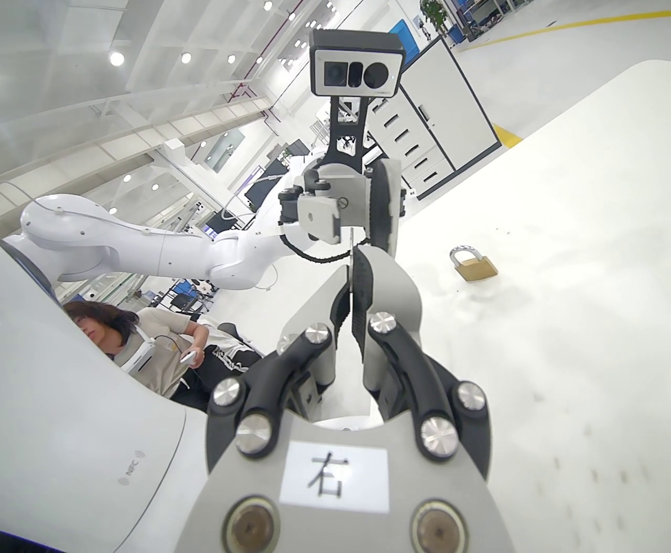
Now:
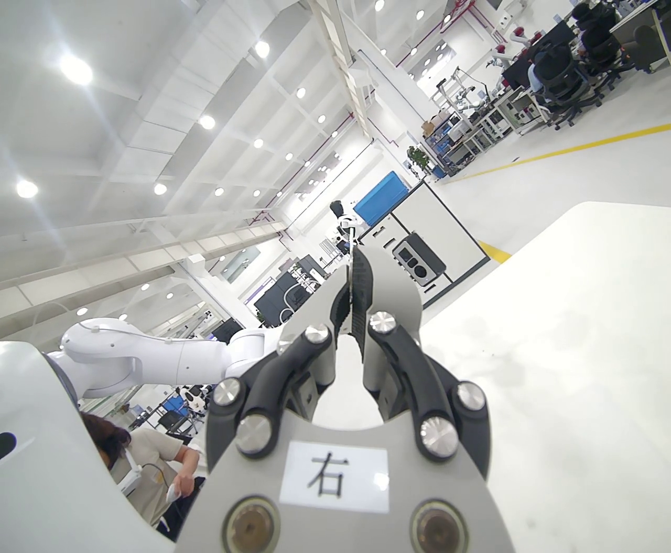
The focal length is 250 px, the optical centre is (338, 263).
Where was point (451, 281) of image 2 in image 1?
[454, 169]
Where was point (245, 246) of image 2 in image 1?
[226, 129]
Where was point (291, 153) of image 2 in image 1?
[270, 1]
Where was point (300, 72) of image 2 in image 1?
out of view
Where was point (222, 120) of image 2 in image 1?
out of view
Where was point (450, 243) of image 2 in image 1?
[460, 124]
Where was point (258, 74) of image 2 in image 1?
out of view
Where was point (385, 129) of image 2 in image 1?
out of view
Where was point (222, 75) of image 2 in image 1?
out of view
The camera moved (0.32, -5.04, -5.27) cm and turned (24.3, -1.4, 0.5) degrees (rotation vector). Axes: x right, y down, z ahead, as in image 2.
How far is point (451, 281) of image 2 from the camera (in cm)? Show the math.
Match in image 1: (454, 169)
Lens distortion: small
Corrected for the turn = (454, 169) rotated by (-24.3, 1.4, -0.5) degrees = (454, 278)
Disparity in x = 454 - 451 = 3 px, too small to triangulate
Depth ≈ 246.0 cm
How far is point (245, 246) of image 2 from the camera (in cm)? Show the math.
Match in image 1: (226, 129)
Lens distortion: small
Corrected for the turn = (226, 129) rotated by (-24.3, 1.4, -0.5) degrees = (245, 247)
Disparity in y = 247 - 246 = 1 px, too small to triangulate
Depth ≈ 660.4 cm
